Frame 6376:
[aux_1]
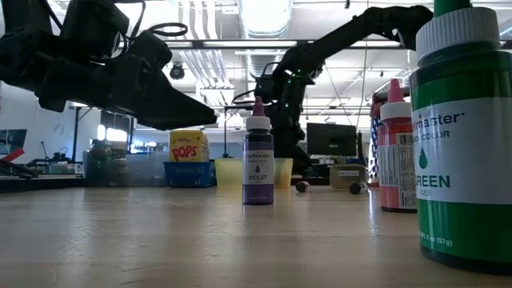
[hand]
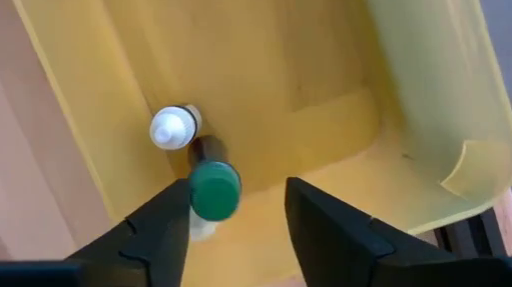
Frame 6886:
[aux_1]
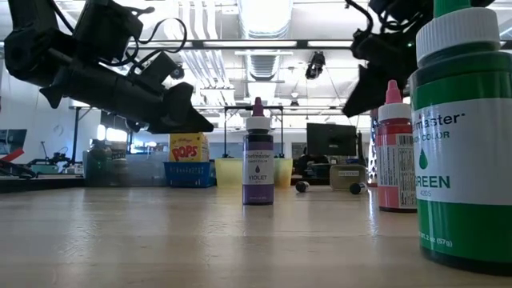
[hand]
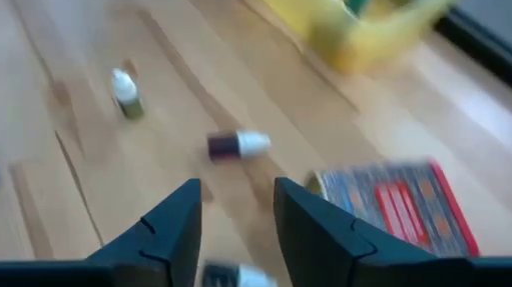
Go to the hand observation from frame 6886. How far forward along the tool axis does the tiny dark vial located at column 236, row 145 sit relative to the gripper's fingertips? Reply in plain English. Along the gripper's pointing direction, the tiny dark vial located at column 236, row 145 lies ahead of the fingertips by 13.6 centimetres.
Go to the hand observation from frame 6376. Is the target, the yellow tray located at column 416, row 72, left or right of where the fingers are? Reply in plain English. Measured against the claw, the yellow tray located at column 416, row 72 lies right.
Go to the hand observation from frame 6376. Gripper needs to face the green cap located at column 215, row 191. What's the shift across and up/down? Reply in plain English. Depth aside, aligning with the green cap located at column 215, row 191 needs a move of 1.0 centimetres to the left and 0.3 centimetres up.
